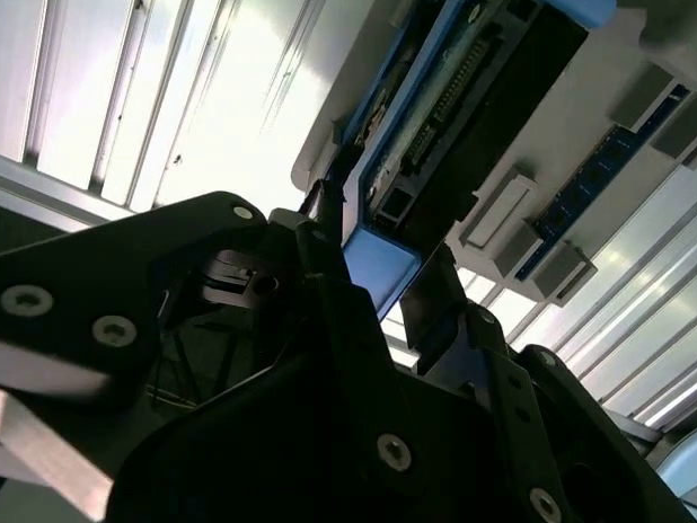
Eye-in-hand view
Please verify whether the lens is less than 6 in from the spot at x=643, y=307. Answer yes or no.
no

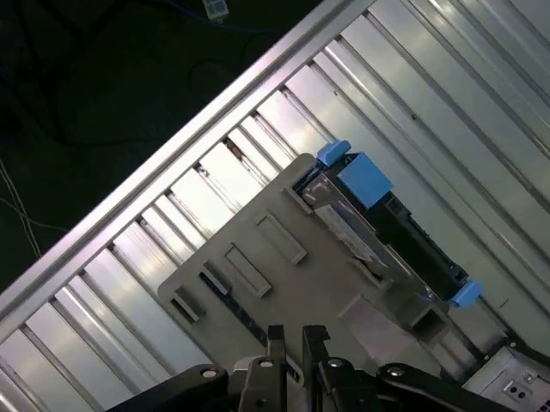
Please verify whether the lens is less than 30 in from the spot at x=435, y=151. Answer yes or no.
yes

